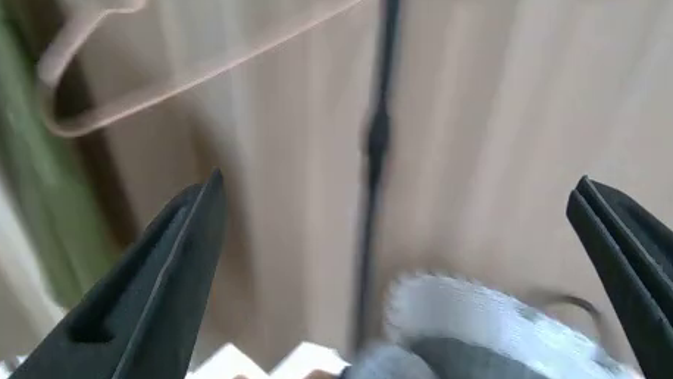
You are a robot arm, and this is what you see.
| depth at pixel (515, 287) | 33.1 inches |
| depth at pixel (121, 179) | 29.5 inches |
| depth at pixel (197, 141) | 29.3 inches |
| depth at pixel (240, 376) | 41.5 inches |
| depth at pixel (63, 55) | 24.0 inches |
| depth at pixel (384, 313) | 37.4 inches |
